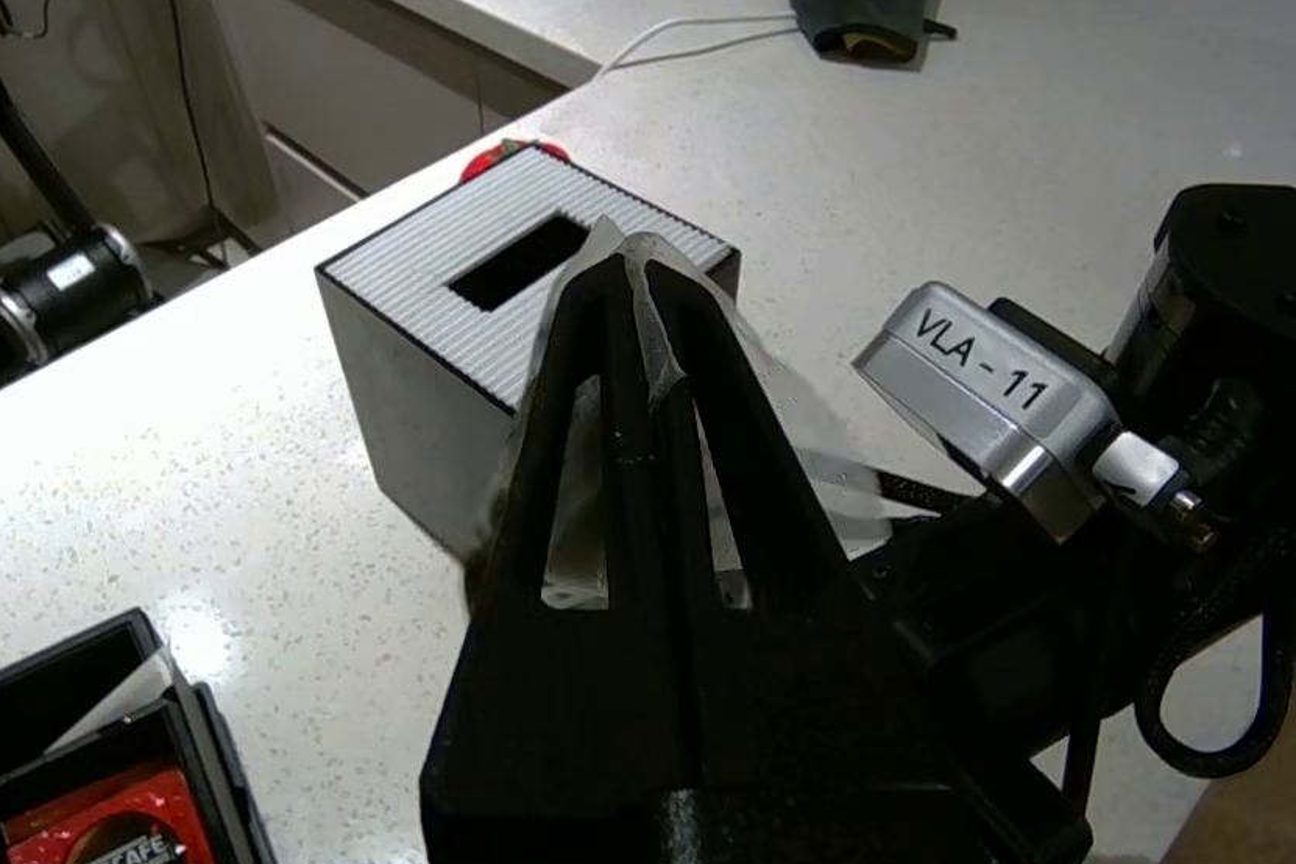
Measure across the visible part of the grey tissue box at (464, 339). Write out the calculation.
True size: about 17.6 cm
Edge pixels: (363, 439), (620, 188)
Size in pixels = sqrt((620 - 363)^2 + (439 - 188)^2) = 359 px
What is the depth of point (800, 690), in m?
0.075
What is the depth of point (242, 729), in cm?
45.3
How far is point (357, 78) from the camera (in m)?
1.241
